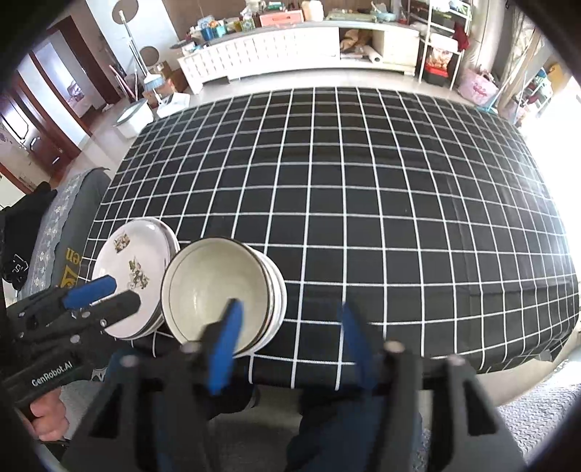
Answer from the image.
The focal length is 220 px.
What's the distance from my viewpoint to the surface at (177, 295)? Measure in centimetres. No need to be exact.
19 centimetres

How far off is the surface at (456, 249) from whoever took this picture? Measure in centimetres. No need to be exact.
25 centimetres

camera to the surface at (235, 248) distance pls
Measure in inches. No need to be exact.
7 inches

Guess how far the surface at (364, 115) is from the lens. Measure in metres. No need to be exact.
0.37 metres

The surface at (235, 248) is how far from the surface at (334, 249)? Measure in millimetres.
131 millimetres

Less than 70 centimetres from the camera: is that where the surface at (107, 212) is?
yes

